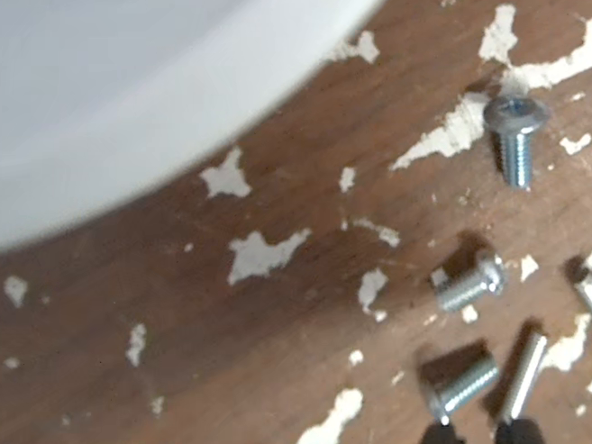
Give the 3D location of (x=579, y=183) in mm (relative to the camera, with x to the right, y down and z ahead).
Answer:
(55, -6, 109)

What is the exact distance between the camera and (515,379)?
125mm

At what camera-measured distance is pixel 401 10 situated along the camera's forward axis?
3.87 inches

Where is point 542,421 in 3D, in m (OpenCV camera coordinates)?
(0.054, 0.041, 0.132)

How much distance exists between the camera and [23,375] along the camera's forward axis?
12.8cm

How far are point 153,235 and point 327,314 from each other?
3.4cm

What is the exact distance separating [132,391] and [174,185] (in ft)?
0.126

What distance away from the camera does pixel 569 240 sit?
0.376ft

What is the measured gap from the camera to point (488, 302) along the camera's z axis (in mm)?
121

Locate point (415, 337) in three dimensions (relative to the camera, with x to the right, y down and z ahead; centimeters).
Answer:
(2.4, 2.1, 12.4)

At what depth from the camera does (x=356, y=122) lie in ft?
0.350

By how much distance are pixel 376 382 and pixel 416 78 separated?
58 mm

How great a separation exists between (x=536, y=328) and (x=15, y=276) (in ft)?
0.310

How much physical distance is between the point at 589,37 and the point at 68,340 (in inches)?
4.13

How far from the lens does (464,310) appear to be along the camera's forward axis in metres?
0.121

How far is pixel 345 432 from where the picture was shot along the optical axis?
13.3 centimetres

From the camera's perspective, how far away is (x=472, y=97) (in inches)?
4.08
